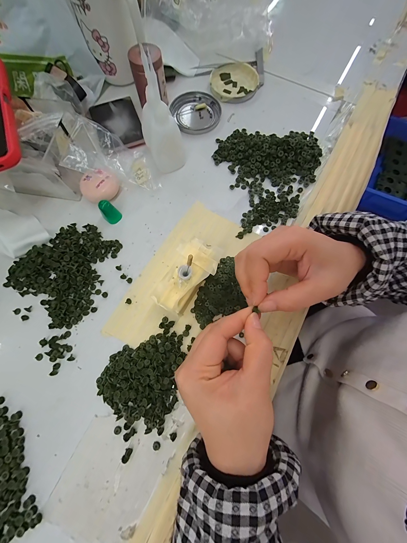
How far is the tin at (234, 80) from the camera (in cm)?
34.3
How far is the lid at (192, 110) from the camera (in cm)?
32.8
